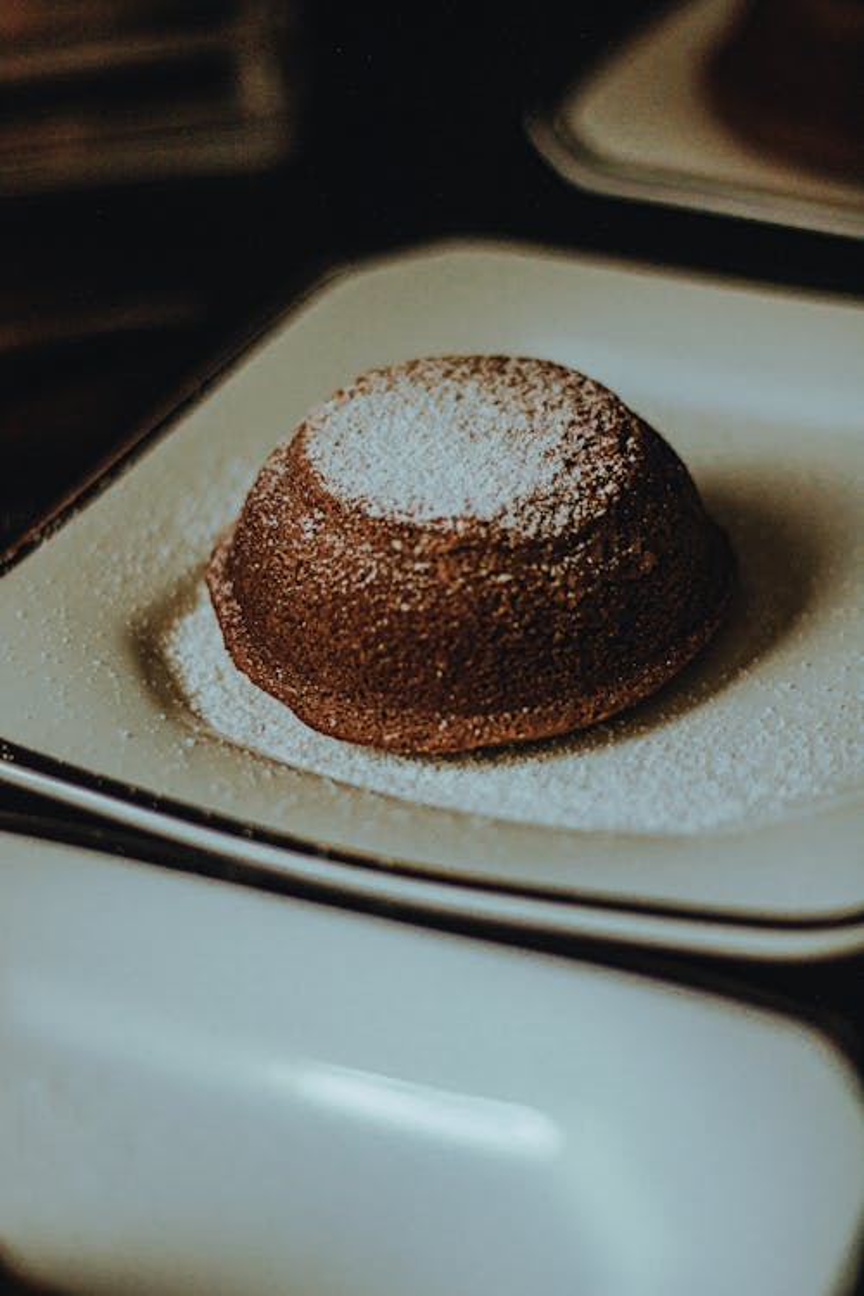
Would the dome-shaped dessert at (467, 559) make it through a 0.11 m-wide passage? yes
